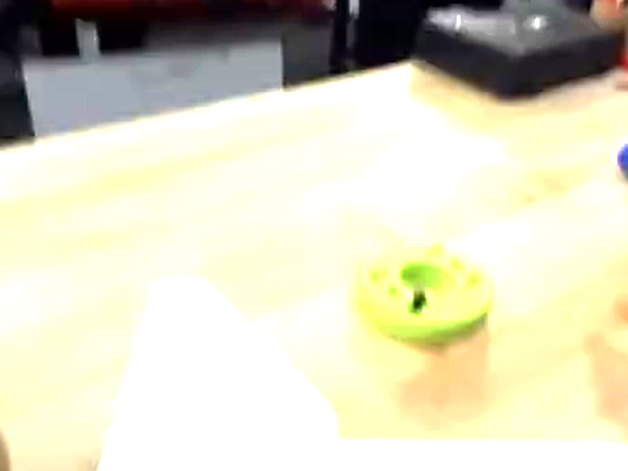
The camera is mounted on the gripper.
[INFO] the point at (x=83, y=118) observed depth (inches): 60.9
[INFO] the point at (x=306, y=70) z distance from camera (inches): 110.8
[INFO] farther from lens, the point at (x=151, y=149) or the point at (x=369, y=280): point at (x=151, y=149)
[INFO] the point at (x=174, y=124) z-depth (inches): 26.1
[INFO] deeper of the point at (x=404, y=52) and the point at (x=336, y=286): point at (x=404, y=52)
